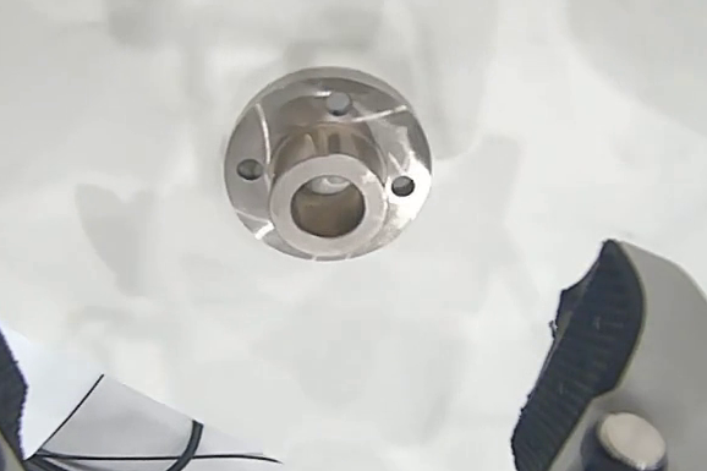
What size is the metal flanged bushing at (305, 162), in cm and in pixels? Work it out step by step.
True size: about 5.4 cm
Edge pixels: (225, 162), (429, 162)
Size in the image = 429 - 225 = 204 px
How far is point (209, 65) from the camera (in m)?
0.150
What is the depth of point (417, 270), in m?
0.185
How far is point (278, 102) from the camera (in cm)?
15.0
